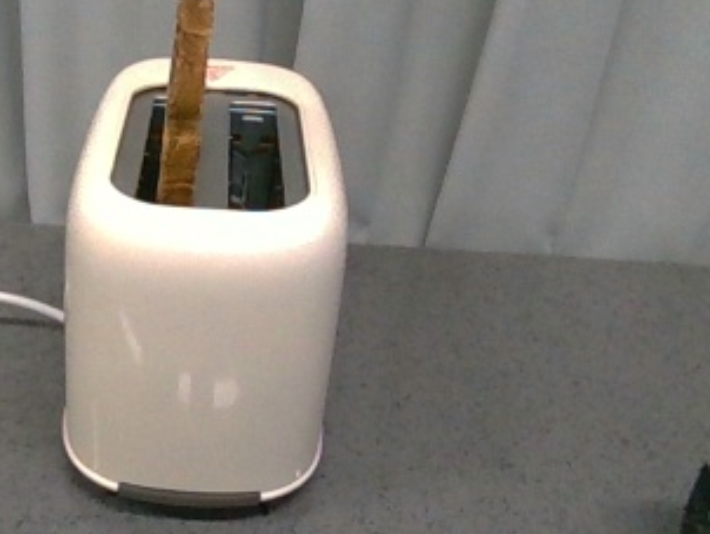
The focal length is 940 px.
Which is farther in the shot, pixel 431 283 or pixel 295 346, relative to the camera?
pixel 431 283

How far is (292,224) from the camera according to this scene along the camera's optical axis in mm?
402

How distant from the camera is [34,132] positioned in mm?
668

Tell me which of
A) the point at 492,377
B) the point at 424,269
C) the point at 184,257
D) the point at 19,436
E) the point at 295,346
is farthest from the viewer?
the point at 424,269

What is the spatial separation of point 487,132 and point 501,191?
52 mm

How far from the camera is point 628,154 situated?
0.723m

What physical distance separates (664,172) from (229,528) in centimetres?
43.8

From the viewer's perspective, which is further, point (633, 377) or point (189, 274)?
point (633, 377)

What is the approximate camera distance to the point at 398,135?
2.322 feet

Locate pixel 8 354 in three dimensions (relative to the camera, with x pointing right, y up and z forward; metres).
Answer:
(-0.214, -0.053, 0.554)

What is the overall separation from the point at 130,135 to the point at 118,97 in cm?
4.1

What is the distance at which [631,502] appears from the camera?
52.7 centimetres

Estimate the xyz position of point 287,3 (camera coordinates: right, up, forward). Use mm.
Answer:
(-48, 181, 660)

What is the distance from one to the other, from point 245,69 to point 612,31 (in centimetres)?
26.2

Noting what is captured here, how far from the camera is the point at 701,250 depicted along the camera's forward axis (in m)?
0.773

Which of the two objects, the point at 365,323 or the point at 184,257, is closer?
the point at 184,257

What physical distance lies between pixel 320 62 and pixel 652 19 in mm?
221

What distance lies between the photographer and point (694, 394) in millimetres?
627

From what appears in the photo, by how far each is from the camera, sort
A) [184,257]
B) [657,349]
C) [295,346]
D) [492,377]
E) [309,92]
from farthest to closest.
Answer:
[657,349] > [492,377] > [309,92] > [295,346] > [184,257]

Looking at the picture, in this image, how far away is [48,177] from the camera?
0.686 metres

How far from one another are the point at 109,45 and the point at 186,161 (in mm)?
285

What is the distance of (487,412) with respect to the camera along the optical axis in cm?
57.7

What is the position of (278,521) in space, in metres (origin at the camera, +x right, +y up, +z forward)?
(-0.039, -0.129, 0.469)
